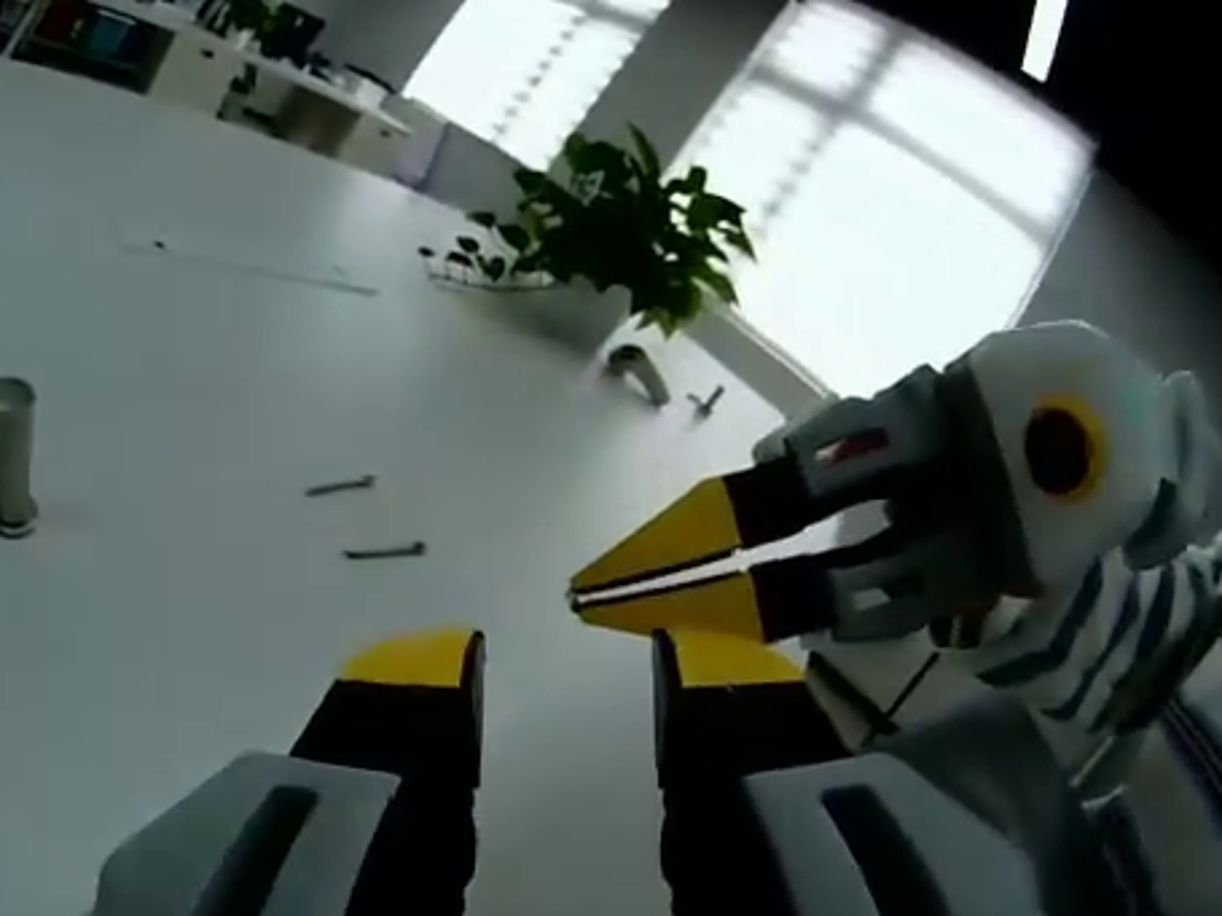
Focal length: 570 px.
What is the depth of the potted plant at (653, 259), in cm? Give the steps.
Physical size ≈ 36.9 cm
Opposite edges: (522, 194), (733, 299)
Apparent size = √((733 - 522)² + (299 - 194)²) = 236 px
Distance from the camera = focal length · physical size / apparent size = 570 · 36.9 / 236 = 89.1 cm
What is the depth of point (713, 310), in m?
2.511
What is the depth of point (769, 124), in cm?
243.1
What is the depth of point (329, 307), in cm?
49.5
